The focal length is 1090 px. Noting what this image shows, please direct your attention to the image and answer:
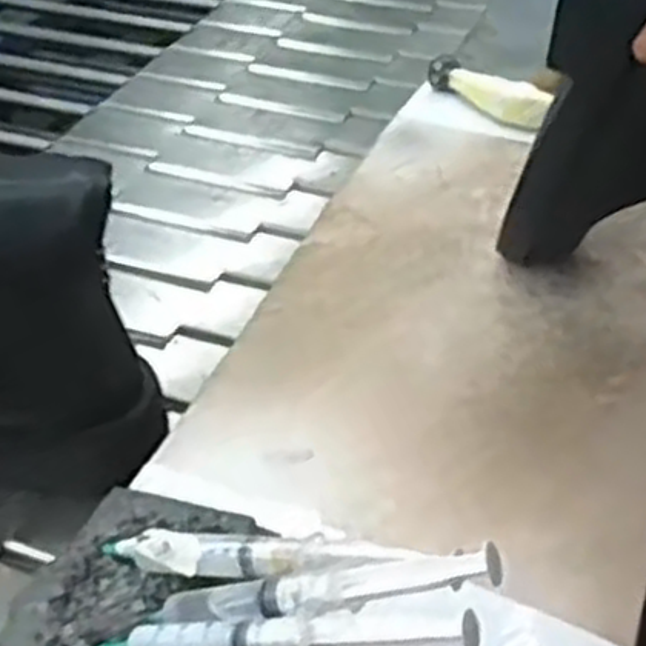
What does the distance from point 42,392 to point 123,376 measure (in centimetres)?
4.5

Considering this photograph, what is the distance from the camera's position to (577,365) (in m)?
0.62

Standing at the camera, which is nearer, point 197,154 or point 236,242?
point 236,242

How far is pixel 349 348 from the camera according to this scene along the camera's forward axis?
632mm

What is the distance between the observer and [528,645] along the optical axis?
1.583ft

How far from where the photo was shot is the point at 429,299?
2.192ft

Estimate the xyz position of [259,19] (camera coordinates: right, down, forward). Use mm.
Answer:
(-70, -332, 1167)

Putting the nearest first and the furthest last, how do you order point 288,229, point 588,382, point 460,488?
point 460,488
point 588,382
point 288,229

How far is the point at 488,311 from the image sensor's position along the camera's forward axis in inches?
26.01

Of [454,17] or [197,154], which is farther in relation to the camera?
[454,17]

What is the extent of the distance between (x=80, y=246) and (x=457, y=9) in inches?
26.30

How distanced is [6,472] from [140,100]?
45.7 cm

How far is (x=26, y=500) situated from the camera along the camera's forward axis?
0.65 meters

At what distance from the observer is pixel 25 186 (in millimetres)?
555

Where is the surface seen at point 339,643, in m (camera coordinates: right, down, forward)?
(0.006, 0.112, 0.397)

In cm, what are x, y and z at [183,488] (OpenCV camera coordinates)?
(-6.9, 8.2, 55.8)

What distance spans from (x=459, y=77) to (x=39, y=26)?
0.57 metres

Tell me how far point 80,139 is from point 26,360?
40.3 cm

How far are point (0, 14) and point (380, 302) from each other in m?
0.78

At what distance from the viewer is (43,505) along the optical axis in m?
0.65

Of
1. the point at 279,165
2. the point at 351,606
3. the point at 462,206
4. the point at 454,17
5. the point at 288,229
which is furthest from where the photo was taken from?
the point at 454,17

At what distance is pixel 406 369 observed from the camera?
615 mm

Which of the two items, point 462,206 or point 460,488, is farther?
point 462,206
